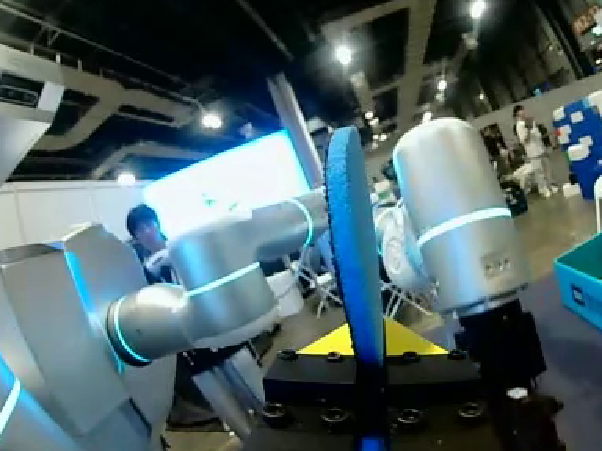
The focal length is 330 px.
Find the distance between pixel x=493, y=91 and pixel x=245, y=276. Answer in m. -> approx. 7.64 m
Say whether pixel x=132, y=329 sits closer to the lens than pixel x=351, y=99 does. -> yes
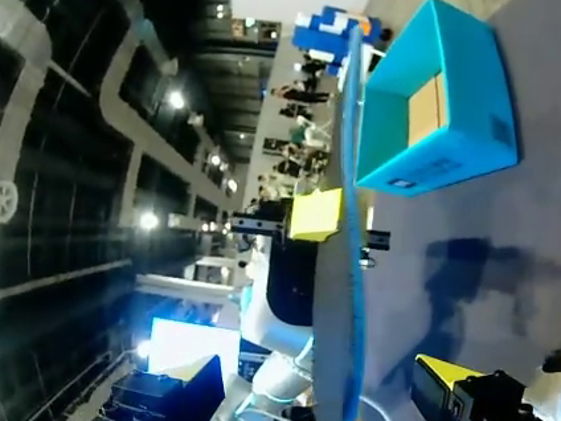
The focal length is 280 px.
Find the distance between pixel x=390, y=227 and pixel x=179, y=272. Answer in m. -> approx. 6.94 m
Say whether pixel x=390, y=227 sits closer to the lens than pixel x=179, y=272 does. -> yes
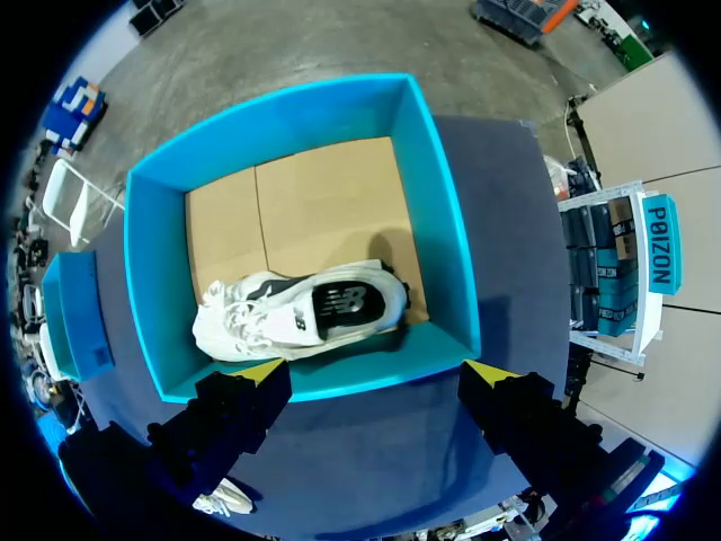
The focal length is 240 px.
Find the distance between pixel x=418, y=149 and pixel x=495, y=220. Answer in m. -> approx. 0.19 m
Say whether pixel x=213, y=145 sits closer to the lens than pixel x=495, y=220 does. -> yes
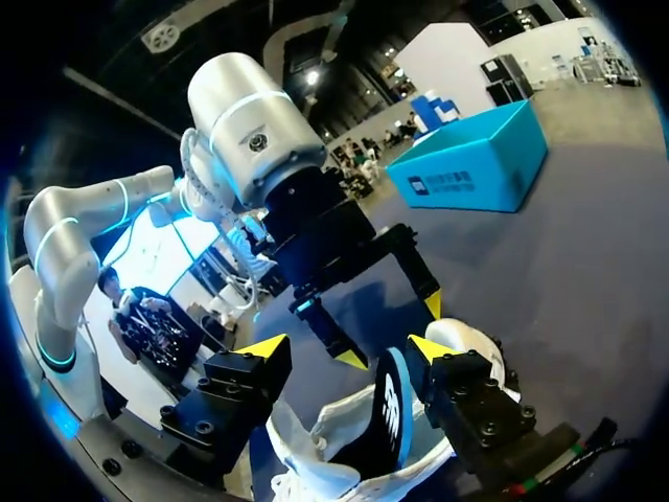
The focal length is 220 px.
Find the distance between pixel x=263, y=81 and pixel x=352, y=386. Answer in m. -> approx. 0.39 m
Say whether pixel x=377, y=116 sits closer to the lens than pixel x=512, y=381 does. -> no
